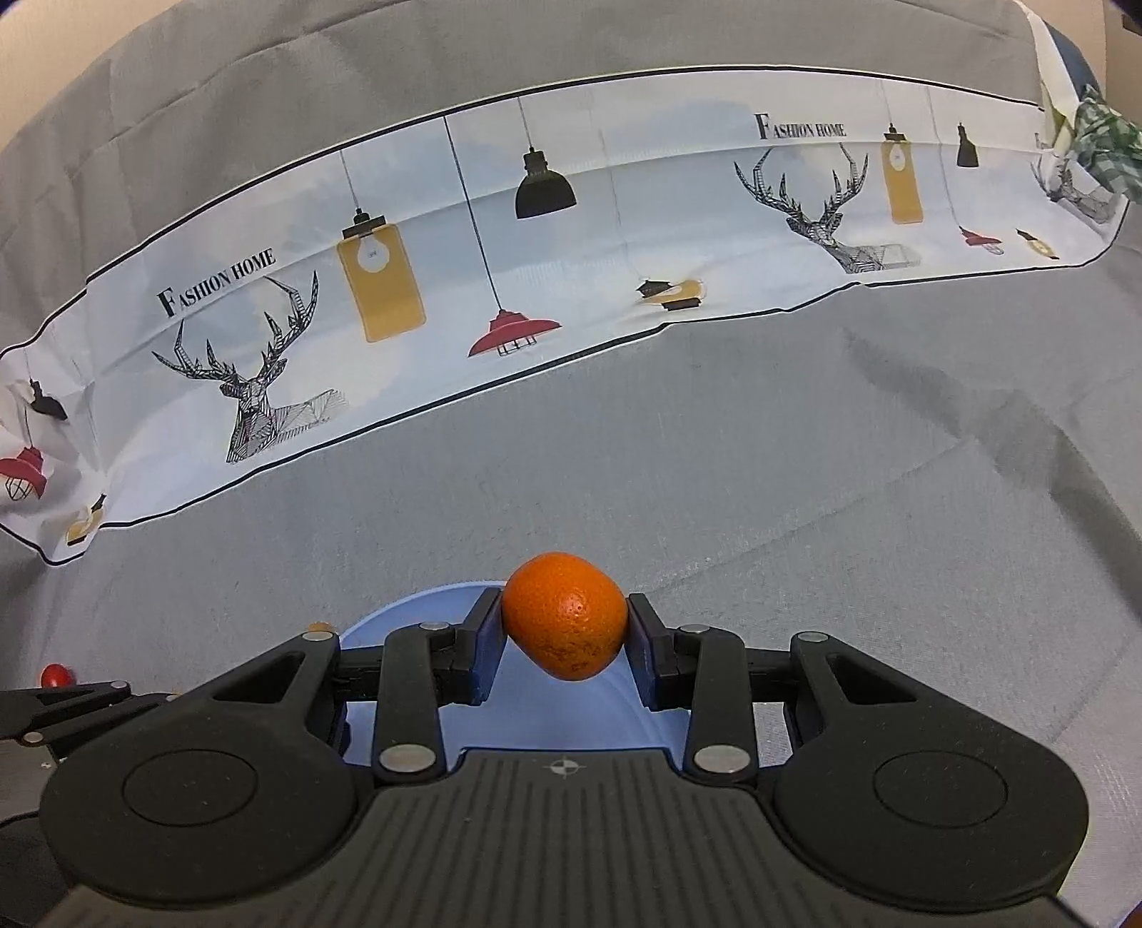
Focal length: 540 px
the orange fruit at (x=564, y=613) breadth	3.2 centimeters
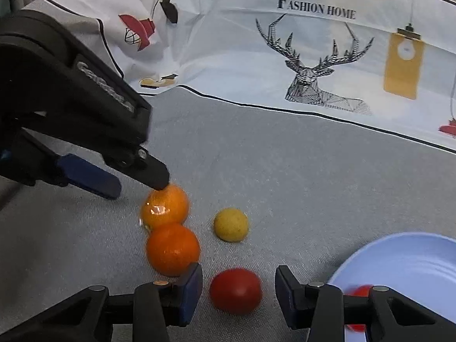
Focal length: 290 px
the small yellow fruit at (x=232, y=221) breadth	2.6 centimeters
